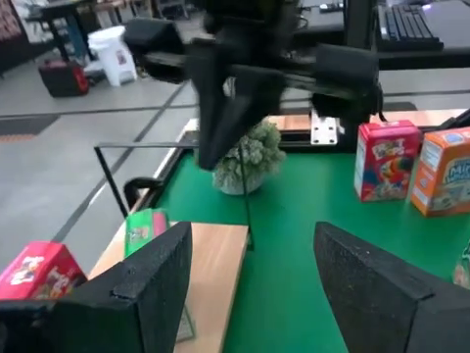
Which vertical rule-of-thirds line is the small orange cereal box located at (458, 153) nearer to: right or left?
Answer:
right
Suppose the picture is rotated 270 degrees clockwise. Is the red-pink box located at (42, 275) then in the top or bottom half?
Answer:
bottom
